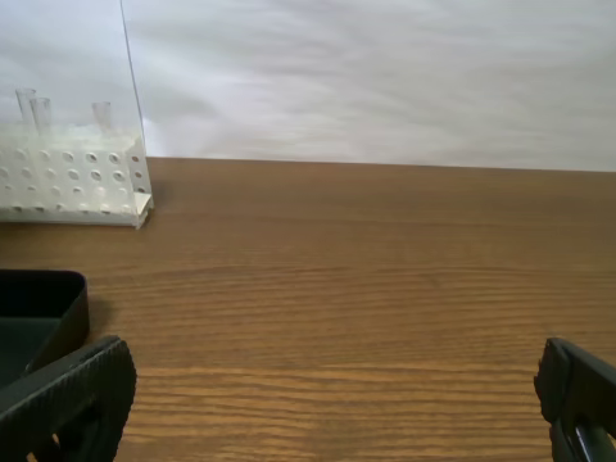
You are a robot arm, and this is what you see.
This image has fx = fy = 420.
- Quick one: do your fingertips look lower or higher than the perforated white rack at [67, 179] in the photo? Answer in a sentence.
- The fingertips are lower in the photo.
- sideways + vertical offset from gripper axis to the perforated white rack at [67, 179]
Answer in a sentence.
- The in-plane displacement from the gripper axis to the perforated white rack at [67, 179] amounts to 27.9cm to the left and 7.8cm down.
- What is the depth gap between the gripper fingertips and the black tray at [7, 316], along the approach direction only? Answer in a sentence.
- The approach depth from the fingertips to the black tray at [7, 316] is about 18.2cm.
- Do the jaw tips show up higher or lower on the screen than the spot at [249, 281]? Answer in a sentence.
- In the camera image, the jaw tips appear lower than the spot at [249, 281].
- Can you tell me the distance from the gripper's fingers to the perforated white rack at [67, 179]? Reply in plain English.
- Straight-line range from the fingertips to the perforated white rack at [67, 179]: 43.4cm.
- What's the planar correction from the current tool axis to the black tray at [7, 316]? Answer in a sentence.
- The alignment correction needed for the black tray at [7, 316] in the gripper frame is 26.3cm to the left and 13.9cm down.
